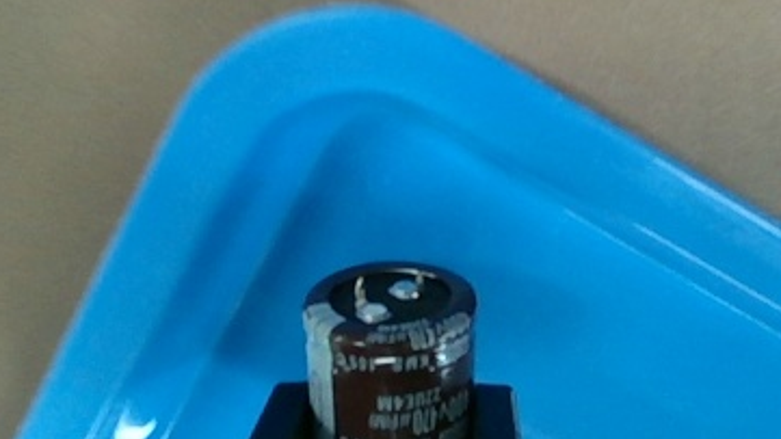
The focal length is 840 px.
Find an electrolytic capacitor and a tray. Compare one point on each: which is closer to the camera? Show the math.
Electrolytic capacitor: pixel (390, 353), depth ≈ 13.8 cm
Tray: pixel (684, 347), depth ≈ 18.5 cm
Depths: 13.8 < 18.5
Closer to the camera: electrolytic capacitor
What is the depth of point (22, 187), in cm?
19.0
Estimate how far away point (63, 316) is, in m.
0.198
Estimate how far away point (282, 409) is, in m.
0.149
